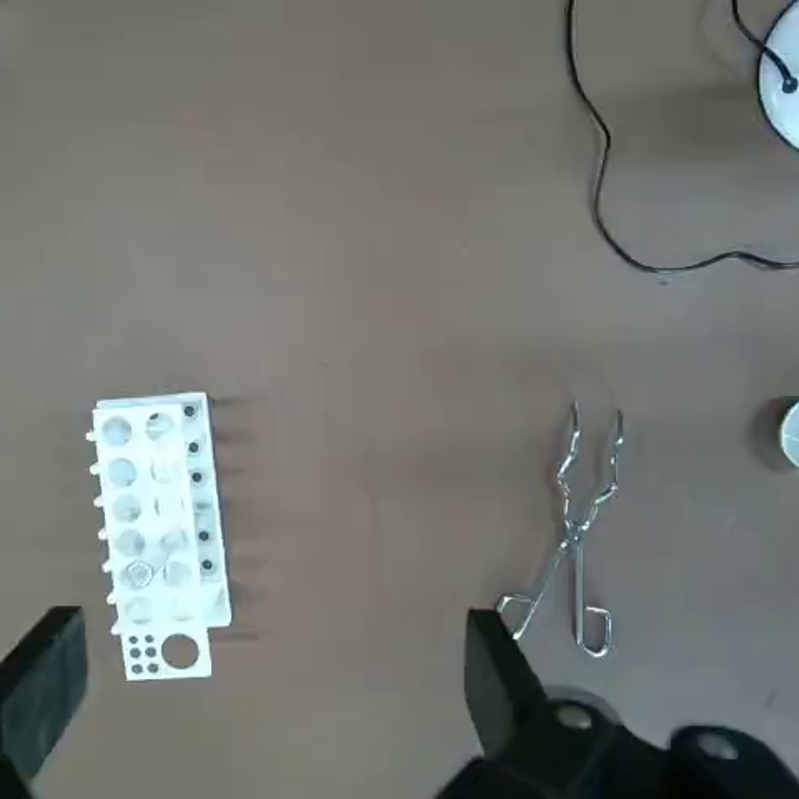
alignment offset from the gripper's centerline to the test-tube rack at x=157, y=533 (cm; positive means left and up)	[12.0, -9.1]
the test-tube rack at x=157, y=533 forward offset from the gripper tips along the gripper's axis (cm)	33.8
